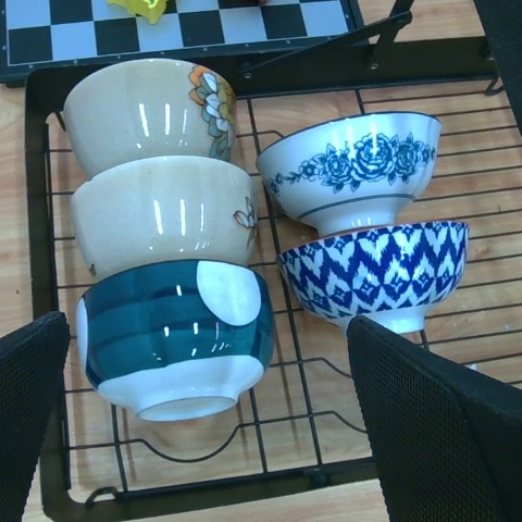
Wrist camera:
Right or left — which way should the gripper go to line up with the blue-banded bowl at pixel (174,315)?
Answer: Left.
with the beige bowl at pixel (165,209) as reference, is the blue-banded bowl at pixel (174,315) up or down in the image
Answer: Down.
moving the beige bowl at pixel (165,209) right: does that increase its distance from the gripper? (yes/no)
Answer: No.
